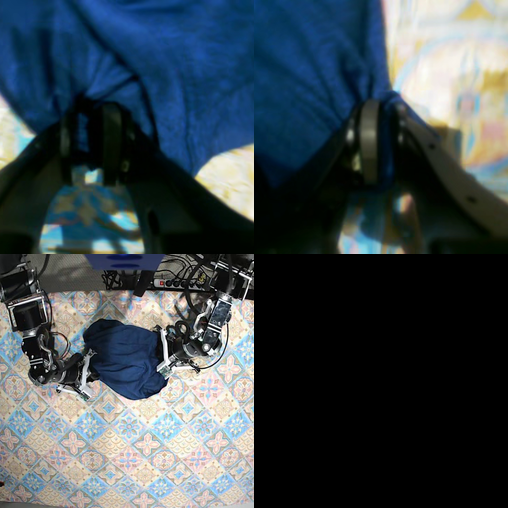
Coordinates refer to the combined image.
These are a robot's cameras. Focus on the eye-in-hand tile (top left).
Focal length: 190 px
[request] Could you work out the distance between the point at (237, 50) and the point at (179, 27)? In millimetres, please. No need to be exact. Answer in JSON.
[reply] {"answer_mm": 38}
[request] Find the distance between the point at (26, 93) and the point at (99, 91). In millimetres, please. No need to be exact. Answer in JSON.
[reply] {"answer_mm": 42}
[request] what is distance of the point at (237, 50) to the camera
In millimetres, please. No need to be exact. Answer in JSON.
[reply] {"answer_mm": 124}
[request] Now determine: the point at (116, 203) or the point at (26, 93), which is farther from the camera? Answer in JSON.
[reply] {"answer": "point at (116, 203)"}
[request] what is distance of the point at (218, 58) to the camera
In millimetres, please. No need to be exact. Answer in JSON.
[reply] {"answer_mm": 122}
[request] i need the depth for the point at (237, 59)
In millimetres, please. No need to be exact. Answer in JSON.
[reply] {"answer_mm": 125}
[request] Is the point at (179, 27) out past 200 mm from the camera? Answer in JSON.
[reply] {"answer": false}
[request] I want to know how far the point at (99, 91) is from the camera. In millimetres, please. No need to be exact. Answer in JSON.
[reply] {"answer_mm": 109}
